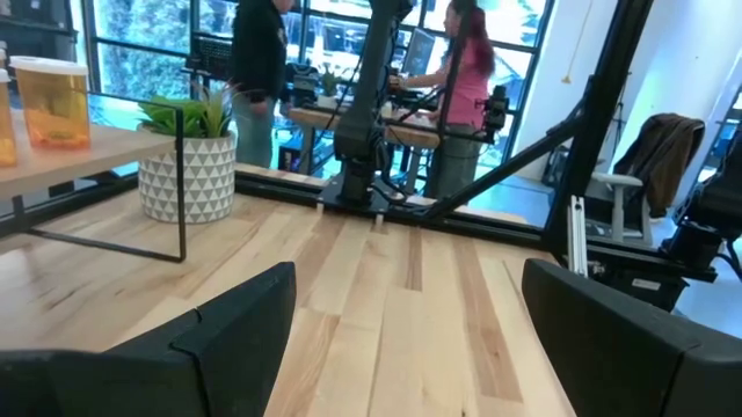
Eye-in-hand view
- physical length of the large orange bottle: 6.6 cm
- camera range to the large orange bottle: 28.5 cm
